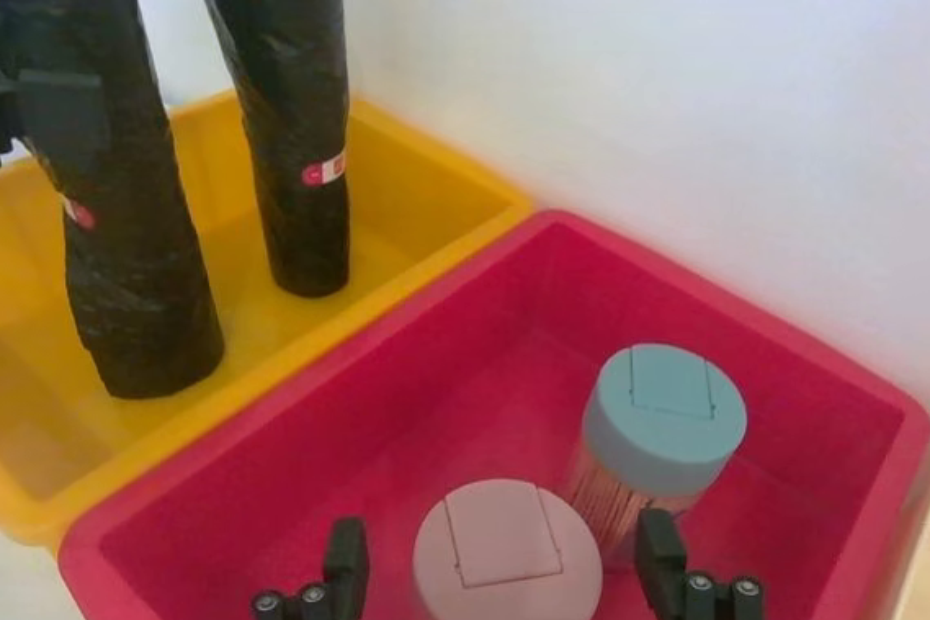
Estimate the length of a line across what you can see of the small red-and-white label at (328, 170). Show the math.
Actual size ~ 2.1 cm
Endpoints: (302, 181), (345, 163)
Size in the image = sqrt((345 - 302)**2 + (181 - 163)**2) = 47 px
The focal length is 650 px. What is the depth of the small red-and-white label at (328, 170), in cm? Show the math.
Distance from the camera = focal length * actual size / size in the image = 650 * 2.1 / 47 = 29.0 cm
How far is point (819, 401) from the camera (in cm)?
24.8
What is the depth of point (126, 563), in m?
0.18
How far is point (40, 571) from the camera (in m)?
0.23
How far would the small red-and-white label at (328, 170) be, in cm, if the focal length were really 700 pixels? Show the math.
Distance from the camera = focal length * actual size / size in the image = 700 * 2.1 / 47 = 31.3 cm
